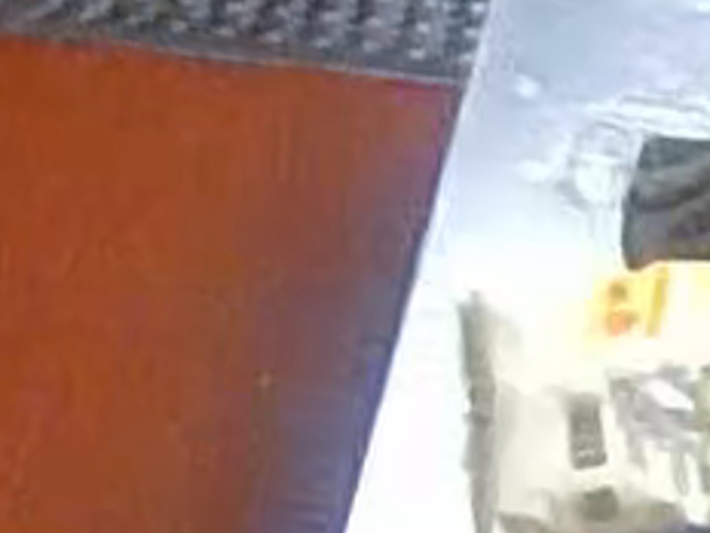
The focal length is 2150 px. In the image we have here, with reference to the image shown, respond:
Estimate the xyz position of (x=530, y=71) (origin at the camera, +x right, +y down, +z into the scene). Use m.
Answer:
(0.073, -0.080, 0.888)

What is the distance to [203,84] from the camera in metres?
1.909

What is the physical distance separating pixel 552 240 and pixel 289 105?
3.470ft

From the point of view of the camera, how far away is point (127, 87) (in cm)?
190.4

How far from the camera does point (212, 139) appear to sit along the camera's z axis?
1881 mm

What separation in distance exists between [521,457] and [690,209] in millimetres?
144

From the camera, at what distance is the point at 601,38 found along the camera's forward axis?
35.13 inches

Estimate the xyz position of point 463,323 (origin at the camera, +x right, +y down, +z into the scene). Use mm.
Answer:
(42, 22, 830)

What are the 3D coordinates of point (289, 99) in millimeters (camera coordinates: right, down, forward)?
(-57, -147, 1903)

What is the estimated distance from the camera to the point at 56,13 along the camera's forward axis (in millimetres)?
2069

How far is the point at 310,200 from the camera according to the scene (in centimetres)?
186.1

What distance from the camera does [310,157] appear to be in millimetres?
1880

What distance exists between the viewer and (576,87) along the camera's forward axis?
88.4 centimetres

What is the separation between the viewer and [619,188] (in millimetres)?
863

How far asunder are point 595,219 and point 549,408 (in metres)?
0.122

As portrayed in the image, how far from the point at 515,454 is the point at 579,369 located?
3.8 cm
